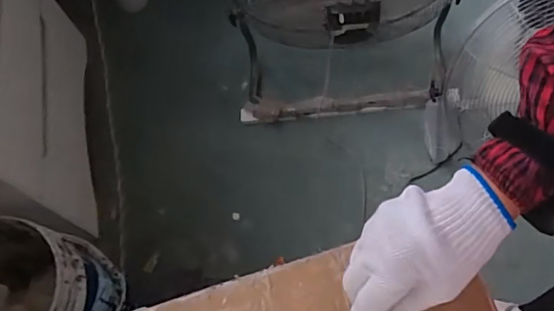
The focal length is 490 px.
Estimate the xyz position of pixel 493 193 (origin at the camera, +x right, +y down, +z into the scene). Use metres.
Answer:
(0.156, 0.028, 0.335)

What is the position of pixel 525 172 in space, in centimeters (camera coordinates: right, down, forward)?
(17.4, 1.3, 32.1)

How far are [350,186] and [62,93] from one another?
0.759m

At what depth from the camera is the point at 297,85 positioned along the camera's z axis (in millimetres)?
1526

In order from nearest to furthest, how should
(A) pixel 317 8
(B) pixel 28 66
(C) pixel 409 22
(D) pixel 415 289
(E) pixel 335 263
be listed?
(D) pixel 415 289, (E) pixel 335 263, (A) pixel 317 8, (B) pixel 28 66, (C) pixel 409 22

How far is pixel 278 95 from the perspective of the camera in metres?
1.525

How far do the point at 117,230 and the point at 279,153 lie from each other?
0.442m

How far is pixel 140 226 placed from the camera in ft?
4.143

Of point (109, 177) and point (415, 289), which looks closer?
point (415, 289)

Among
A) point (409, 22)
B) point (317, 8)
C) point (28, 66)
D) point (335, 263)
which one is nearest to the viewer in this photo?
point (335, 263)

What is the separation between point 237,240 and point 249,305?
0.850 meters

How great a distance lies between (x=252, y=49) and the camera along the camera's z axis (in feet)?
4.533

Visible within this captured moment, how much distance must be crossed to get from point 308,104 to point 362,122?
6.33 inches

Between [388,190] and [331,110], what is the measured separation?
283 millimetres

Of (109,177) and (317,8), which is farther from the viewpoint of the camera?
(109,177)

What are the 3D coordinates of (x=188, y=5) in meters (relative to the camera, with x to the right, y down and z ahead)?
(-0.298, -0.526, 1.751)

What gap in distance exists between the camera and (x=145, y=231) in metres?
1.270

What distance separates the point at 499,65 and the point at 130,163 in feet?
3.031

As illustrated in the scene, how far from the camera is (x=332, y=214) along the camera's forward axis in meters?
1.322

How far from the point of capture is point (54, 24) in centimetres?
130.4

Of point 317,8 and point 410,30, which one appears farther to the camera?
point 410,30

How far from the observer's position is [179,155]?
1.353 metres

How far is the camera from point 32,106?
3.797 feet
